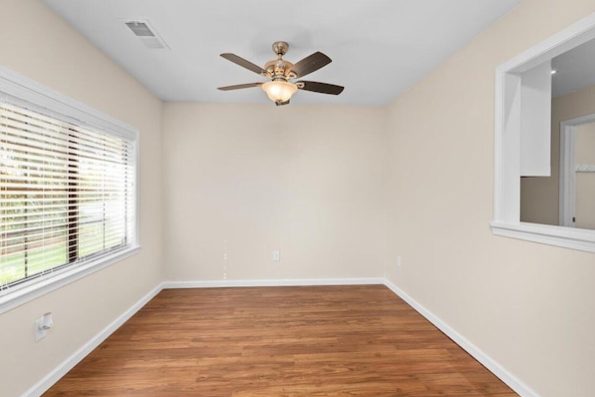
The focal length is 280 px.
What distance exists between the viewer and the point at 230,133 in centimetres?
387

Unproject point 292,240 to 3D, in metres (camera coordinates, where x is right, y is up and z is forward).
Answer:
(-0.07, -0.60, 3.93)

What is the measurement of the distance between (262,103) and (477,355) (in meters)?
3.59

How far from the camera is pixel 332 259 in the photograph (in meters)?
3.96

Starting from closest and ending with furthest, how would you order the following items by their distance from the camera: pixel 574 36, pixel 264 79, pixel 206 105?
pixel 574 36
pixel 264 79
pixel 206 105

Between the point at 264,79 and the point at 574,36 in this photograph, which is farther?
the point at 264,79

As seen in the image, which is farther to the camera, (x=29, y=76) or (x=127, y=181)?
(x=127, y=181)

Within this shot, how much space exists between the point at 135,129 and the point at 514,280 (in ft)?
12.1

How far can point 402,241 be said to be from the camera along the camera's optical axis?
351cm

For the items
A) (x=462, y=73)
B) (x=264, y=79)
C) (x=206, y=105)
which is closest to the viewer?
(x=462, y=73)

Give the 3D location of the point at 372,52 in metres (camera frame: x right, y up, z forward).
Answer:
(0.66, 1.28, 2.48)

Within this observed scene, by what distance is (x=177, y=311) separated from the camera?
3.05m

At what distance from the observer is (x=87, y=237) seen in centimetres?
238

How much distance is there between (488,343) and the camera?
2.05m

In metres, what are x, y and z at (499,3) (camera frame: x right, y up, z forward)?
(1.32, 1.27, 1.83)

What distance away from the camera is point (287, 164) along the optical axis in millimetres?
3920

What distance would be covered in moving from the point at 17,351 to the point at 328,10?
286cm

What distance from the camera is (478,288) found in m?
2.16

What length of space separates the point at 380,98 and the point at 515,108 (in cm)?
187

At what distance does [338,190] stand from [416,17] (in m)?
2.31

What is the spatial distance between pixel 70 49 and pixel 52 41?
0.17m

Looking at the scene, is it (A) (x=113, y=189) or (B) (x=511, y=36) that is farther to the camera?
(A) (x=113, y=189)

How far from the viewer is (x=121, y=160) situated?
2.91m
